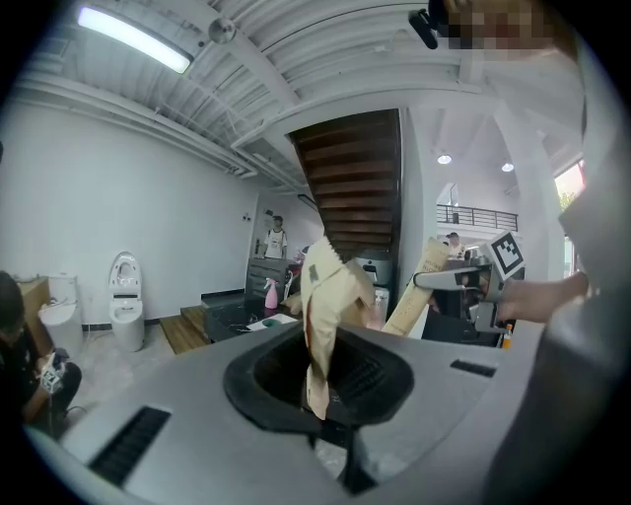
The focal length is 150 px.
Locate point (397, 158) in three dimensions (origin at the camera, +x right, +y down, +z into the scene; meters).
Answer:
(1.053, -1.158, 1.554)

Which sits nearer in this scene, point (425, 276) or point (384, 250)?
point (425, 276)

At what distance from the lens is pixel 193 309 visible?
186.9 centimetres

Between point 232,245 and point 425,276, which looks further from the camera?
point 232,245

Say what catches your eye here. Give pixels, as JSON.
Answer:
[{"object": "tan paper sleeve", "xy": [325, 301]}]

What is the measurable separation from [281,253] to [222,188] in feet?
5.43

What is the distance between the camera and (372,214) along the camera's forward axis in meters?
2.46

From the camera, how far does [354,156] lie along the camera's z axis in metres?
1.74

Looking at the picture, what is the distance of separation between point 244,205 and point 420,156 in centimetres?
289.4

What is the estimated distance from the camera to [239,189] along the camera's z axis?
8.488 ft

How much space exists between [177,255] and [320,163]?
2510 millimetres

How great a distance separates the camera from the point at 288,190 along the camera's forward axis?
137.54 inches

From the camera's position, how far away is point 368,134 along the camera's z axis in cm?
149.4

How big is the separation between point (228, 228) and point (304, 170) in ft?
5.54

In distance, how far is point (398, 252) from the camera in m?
2.64

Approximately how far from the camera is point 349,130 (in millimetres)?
1466

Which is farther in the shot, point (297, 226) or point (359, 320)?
point (297, 226)

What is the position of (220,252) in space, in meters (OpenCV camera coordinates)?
(-1.664, 0.051, 2.394)
